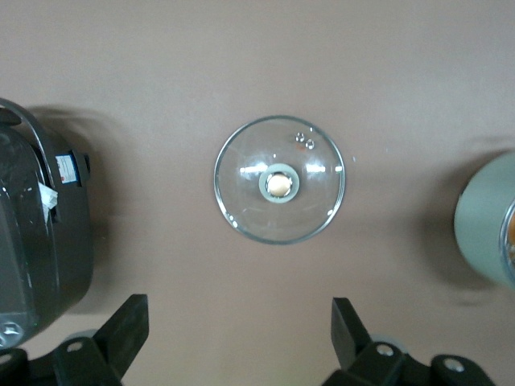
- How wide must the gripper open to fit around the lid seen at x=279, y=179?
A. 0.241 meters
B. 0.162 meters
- A.
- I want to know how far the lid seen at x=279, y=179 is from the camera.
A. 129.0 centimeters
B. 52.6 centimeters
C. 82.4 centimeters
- B.
